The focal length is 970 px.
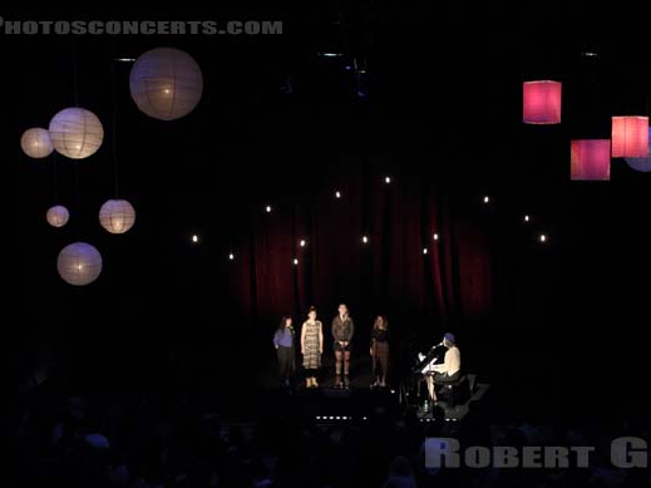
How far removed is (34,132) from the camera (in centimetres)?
979

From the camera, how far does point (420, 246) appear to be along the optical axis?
13.9 meters

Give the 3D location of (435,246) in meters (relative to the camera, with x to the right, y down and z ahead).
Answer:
(1.57, 0.04, 13.82)

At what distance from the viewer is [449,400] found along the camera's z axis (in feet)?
38.0

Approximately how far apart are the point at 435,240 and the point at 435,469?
807cm

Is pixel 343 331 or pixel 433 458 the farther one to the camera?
pixel 343 331

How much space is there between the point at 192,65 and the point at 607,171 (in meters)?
5.39

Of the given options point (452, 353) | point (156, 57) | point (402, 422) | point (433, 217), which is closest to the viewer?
point (156, 57)

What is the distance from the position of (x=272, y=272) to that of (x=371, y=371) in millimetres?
2074

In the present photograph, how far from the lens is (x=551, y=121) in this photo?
341 inches

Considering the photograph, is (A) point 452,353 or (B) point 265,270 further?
(B) point 265,270

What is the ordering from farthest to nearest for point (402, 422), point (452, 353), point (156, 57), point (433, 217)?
point (433, 217) > point (452, 353) > point (402, 422) > point (156, 57)

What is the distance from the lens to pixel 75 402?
10.9 metres

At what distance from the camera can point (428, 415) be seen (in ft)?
37.1

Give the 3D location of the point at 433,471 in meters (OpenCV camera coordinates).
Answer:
(0.65, 1.38, 5.88)

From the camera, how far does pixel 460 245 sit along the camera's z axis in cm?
1379

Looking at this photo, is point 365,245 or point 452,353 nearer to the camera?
point 452,353

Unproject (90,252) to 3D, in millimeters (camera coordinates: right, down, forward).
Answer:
(-2135, 80, 8865)

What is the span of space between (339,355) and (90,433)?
5.84 m

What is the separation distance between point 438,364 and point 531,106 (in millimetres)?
3924

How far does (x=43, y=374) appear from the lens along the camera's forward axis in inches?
480

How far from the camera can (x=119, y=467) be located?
594 cm

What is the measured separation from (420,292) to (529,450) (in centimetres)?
758
